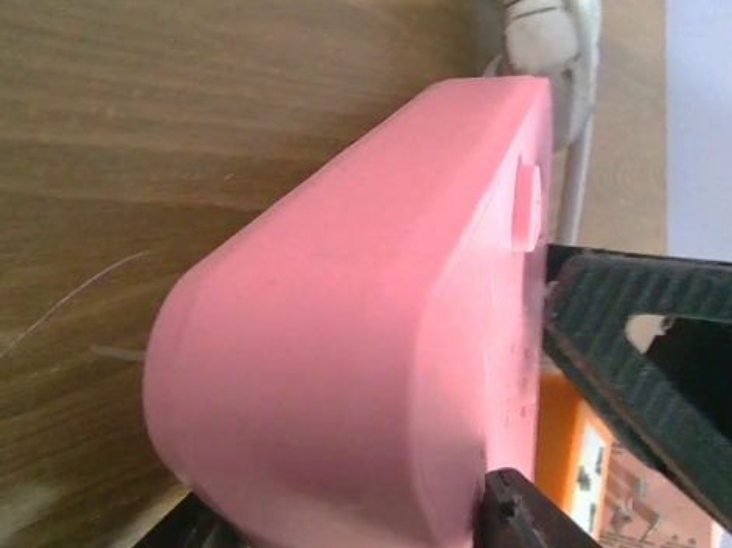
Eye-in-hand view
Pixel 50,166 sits 0.083 m from the camera.
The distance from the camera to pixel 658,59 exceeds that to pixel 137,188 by 0.352 m.
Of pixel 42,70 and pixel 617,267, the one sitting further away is pixel 617,267.
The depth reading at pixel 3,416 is 0.078 m.
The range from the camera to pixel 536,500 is 0.079 m.
